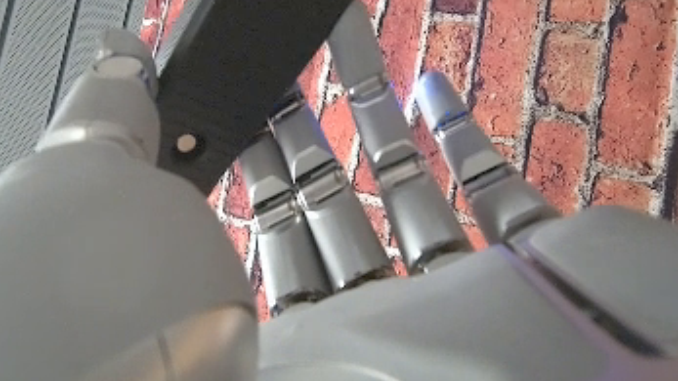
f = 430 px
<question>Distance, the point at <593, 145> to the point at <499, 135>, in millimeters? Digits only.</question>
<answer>97</answer>
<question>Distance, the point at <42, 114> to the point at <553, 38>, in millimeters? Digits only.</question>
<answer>1384</answer>
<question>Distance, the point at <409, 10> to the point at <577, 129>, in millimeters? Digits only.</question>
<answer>255</answer>
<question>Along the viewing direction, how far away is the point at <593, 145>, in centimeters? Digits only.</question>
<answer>53.1</answer>
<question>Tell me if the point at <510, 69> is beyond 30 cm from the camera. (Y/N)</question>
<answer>Y</answer>
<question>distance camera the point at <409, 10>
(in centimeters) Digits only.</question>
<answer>61.7</answer>
